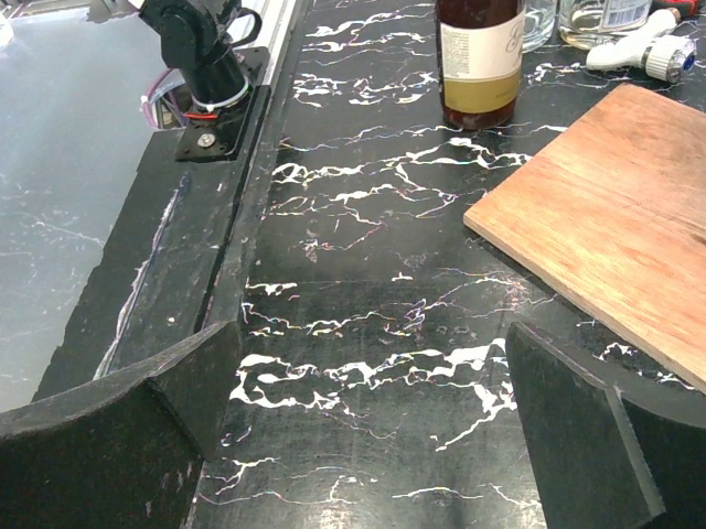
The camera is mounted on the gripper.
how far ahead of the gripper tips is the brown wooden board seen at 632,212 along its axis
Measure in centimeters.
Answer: 18.4 centimeters
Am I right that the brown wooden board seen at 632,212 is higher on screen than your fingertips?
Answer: Yes
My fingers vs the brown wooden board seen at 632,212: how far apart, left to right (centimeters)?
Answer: Right 20.0 centimeters
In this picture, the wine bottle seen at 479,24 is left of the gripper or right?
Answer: Right
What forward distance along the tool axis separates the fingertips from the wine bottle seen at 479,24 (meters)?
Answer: 0.319 meters
